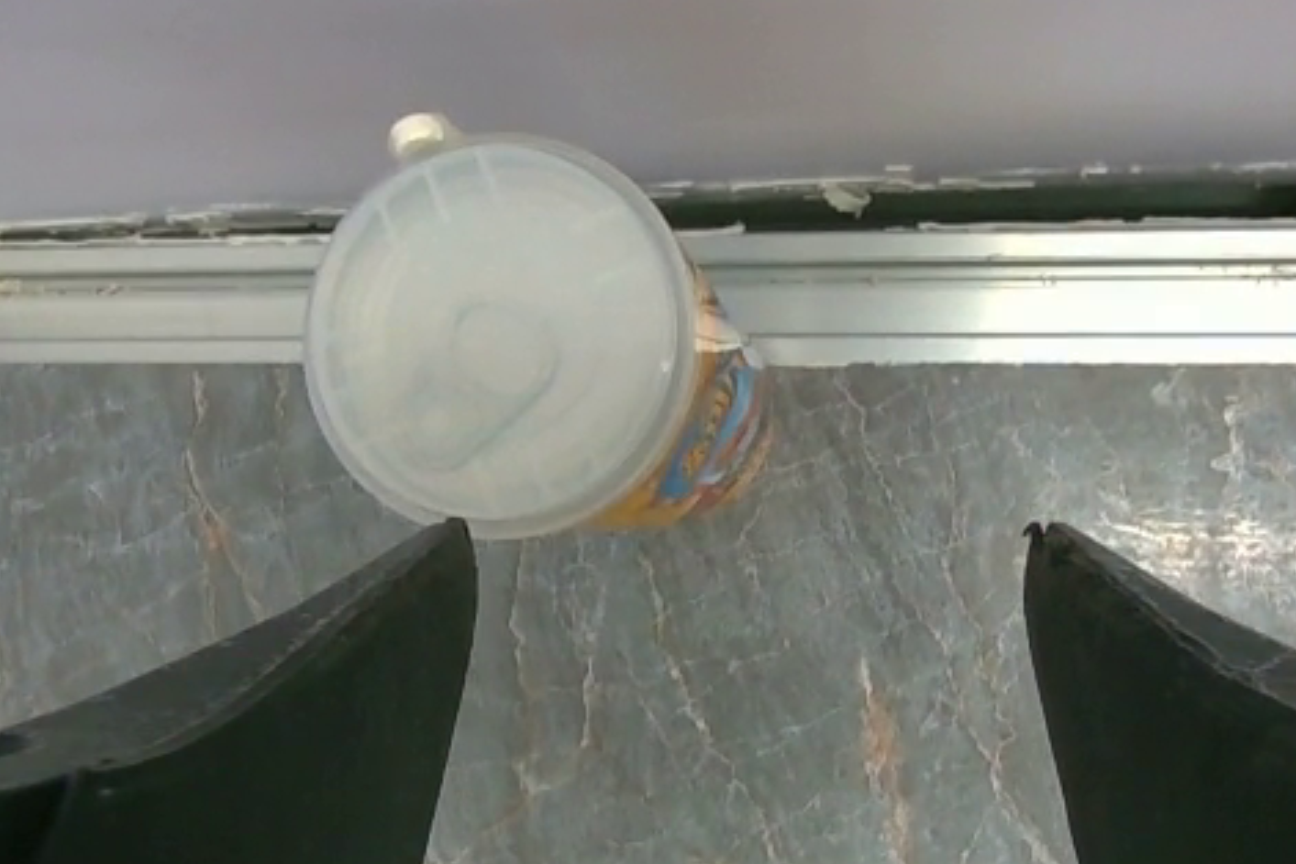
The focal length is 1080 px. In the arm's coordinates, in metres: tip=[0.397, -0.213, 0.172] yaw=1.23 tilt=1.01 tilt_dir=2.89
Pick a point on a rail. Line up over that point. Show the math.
Rail: at (1118, 287)
Going straight down, the gripper lands at: (831, 565)
Gap right in the picture: about 0.090 m
Gap up in the picture: about 0.089 m
Picture right, in the arm's axes = (cos(yaw), sin(yaw)) = (cos(1.23), sin(1.23)) = (0.334, 0.942)
Picture up, in the arm's axes = (-sin(yaw), cos(yaw)) = (-0.942, 0.334)
Move = gap right * picture right + gap up * picture up = 0.090 * (0.334, 0.942) + 0.089 * (-0.942, 0.334) = (-0.054, 0.115) m
New position = tip + move = (0.397, -0.213) + (-0.054, 0.115) = (0.343, -0.098) m
Length of the move = sqrt((-0.054)^2 + 0.115^2) = 0.127 m
Lined up before the move (within 0.02 m)? 0.127 >= 0.02, so no
